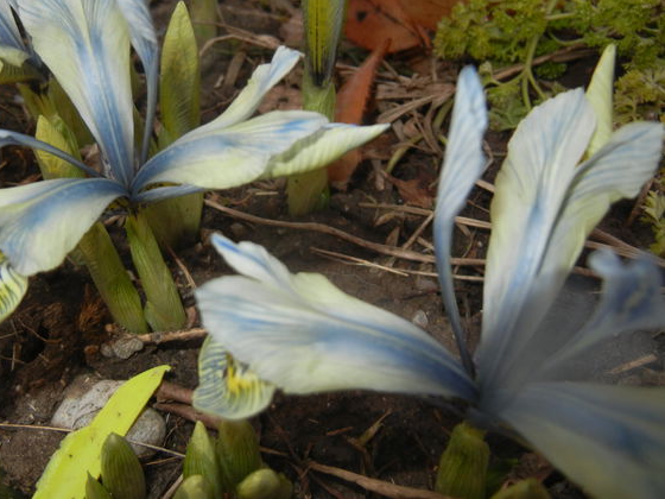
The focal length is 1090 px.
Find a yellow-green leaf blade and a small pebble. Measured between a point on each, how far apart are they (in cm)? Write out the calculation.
Yellow-green leaf blade: at (94, 437), depth: about 18.7 cm
Small pebble: at (94, 402), depth: about 20.4 cm
Gap in the image plane: about 0.4 cm
Depth gap = 20.4 - 18.7 = 1.7 cm
Total distance = sqrt(gap in the image plane^2 + depth gap^2) = sqrt(0.4^2 + 1.7^2) = 1.7 cm
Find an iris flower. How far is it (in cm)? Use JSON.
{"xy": [108, 112], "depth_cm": 19.2}
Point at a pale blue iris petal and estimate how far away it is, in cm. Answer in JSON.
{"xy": [460, 185], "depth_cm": 15.9}
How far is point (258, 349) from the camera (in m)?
0.153
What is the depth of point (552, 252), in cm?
16.6
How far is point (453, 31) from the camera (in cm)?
25.1
